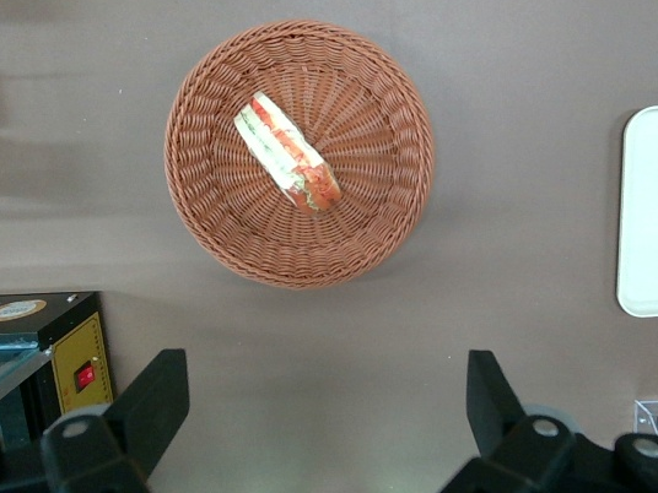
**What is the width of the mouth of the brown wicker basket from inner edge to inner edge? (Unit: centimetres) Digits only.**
27

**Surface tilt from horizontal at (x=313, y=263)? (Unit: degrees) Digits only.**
55

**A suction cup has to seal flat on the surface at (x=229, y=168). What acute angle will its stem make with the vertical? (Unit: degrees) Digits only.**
4

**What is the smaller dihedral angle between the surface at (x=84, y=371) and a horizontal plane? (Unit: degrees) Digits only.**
88

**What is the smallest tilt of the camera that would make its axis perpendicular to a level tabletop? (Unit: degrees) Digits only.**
17

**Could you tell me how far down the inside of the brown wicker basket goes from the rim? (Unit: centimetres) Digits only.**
5

